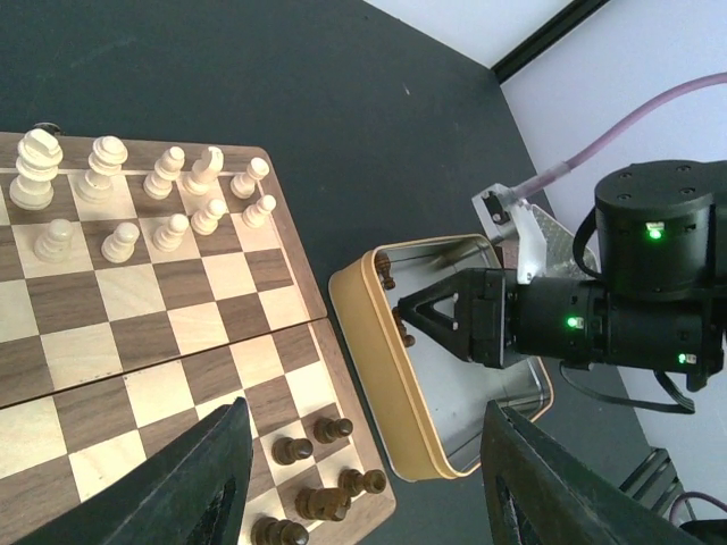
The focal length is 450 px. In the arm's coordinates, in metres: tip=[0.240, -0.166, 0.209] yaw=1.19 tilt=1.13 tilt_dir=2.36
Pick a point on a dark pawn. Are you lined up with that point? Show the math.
Dark pawn: at (289, 451)
Where the gripper would land if it went straight down: (132, 484)
Gap right in the picture ~ 0.076 m
Gap up in the picture ~ 0.023 m
Picture right, in the arm's axes = (cos(yaw), sin(yaw)) = (cos(1.19), sin(1.19)) = (0.372, 0.928)
Picture up, in the arm's axes = (-sin(yaw), cos(yaw)) = (-0.928, 0.372)
Move = gap right * picture right + gap up * picture up = 0.076 * (0.372, 0.928) + 0.023 * (-0.928, 0.372) = (0.007, 0.079) m
Target = tip + move = (0.240, -0.166) + (0.007, 0.079) = (0.247, -0.087) m
Distance to move = sqrt(0.007**2 + 0.079**2) = 0.079 m
Lined up (within 0.02 m)? 0.079 >= 0.02, so no
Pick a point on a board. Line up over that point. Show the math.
Board: at (84, 318)
Where the gripper would land if it went straight down: (132, 484)
Gap right in the picture ~ -0.044 m
Gap up in the picture ~ 0.075 m
Picture right, in the arm's axes = (cos(yaw), sin(yaw)) = (cos(1.19), sin(1.19)) = (0.372, 0.928)
Picture up, in the arm's axes = (-sin(yaw), cos(yaw)) = (-0.928, 0.372)
Move = gap right * picture right + gap up * picture up = -0.044 * (0.372, 0.928) + 0.075 * (-0.928, 0.372) = (-0.086, -0.013) m
Target = tip + move = (0.240, -0.166) + (-0.086, -0.013) = (0.154, -0.179) m
Distance to move = sqrt((-0.086)**2 + (-0.013)**2) = 0.087 m
Lined up already (within 0.02 m)? 0.087 >= 0.02, so no
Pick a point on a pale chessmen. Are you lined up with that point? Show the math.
Pale chessmen: at (39, 148)
Where the gripper would land if it went straight down: (132, 484)
Gap right in the picture ~ -0.088 m
Gap up in the picture ~ 0.126 m
Picture right, in the arm's axes = (cos(yaw), sin(yaw)) = (cos(1.19), sin(1.19)) = (0.372, 0.928)
Picture up, in the arm's axes = (-sin(yaw), cos(yaw)) = (-0.928, 0.372)
Move = gap right * picture right + gap up * picture up = -0.088 * (0.372, 0.928) + 0.126 * (-0.928, 0.372) = (-0.150, -0.035) m
Target = tip + move = (0.240, -0.166) + (-0.150, -0.035) = (0.090, -0.201) m
Distance to move = sqrt((-0.150)**2 + (-0.035)**2) = 0.154 m
Lined up (within 0.02 m)? 0.154 >= 0.02, so no
